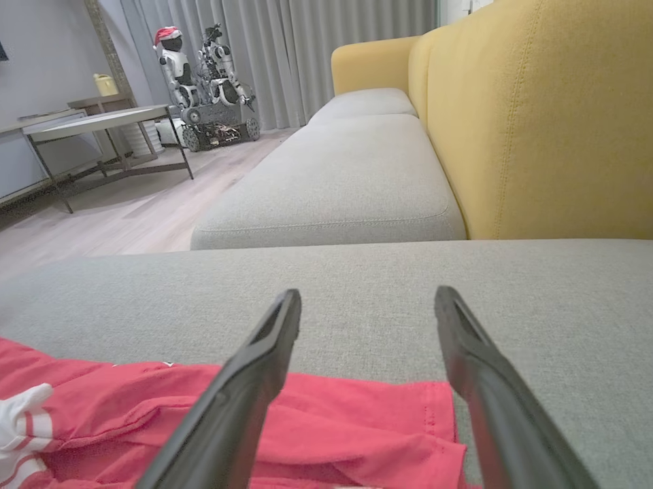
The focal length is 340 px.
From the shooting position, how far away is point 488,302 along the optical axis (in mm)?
303

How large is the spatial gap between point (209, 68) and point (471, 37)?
3.15m

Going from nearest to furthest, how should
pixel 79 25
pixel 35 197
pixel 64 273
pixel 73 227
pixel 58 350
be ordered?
pixel 58 350 < pixel 64 273 < pixel 73 227 < pixel 35 197 < pixel 79 25

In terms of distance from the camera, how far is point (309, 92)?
3.61 m

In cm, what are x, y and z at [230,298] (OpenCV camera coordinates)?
(-10.3, 6.0, 37.6)

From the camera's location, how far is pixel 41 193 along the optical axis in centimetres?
260.8

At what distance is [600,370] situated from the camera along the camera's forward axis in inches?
8.63

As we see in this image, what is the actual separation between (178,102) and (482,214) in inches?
142.53

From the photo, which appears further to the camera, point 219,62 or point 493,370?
point 219,62

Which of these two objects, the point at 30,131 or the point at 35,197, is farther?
the point at 35,197

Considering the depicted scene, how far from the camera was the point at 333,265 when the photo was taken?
0.41 meters

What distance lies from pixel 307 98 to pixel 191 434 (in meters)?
3.91

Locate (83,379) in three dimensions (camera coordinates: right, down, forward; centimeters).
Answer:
(-17.3, 9.6, 24.6)

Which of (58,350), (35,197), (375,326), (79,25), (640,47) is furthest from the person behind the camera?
(79,25)

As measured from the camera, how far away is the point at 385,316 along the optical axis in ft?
1.00

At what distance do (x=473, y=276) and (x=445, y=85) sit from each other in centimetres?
74.2

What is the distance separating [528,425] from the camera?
5.7 cm

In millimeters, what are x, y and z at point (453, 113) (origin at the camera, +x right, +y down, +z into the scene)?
(299, -309, 786)

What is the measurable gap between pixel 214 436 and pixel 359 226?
0.57 m

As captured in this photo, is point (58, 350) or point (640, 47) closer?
point (58, 350)

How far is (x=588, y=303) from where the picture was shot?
28.3cm

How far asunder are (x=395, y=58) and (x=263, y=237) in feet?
7.82

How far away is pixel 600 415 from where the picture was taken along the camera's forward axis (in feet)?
0.63
